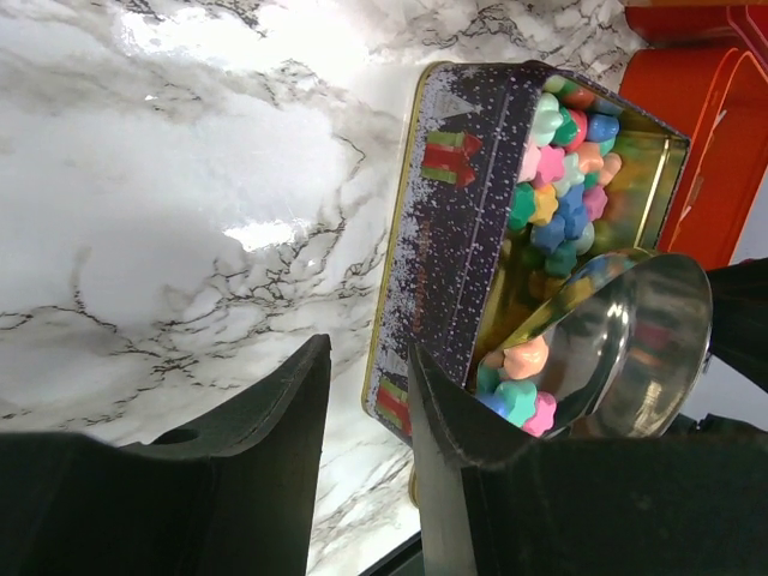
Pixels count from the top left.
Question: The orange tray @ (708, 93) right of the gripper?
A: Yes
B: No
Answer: A

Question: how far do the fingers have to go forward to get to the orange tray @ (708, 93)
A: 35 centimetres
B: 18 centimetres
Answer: B

